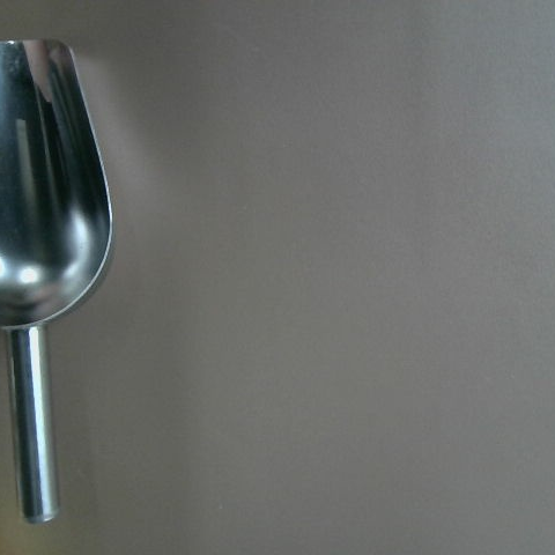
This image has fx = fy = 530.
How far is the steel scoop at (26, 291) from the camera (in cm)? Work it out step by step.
Actual span ≈ 23.6 cm
Edge pixels: (26, 41), (26, 518)
Span in pixels = 518 − 41 = 477 px
Depth = focal length × actual span / span in pixels = 530 × 23.6 / 477 = 26.2 cm
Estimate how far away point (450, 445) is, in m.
0.321
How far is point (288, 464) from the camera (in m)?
0.319
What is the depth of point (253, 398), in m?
0.312
